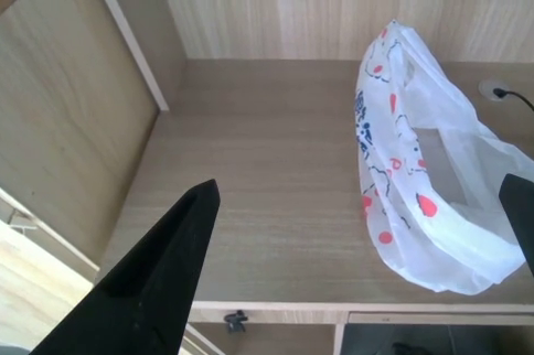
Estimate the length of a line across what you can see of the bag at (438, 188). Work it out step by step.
True span ≈ 26.2 cm
Opposite edges: (355, 99), (514, 270)
Span in pixels = √((514 − 355)² + (270 − 99)²) = 233 px
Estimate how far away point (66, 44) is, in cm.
37.8
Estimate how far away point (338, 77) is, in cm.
60.1
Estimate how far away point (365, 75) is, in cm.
46.1
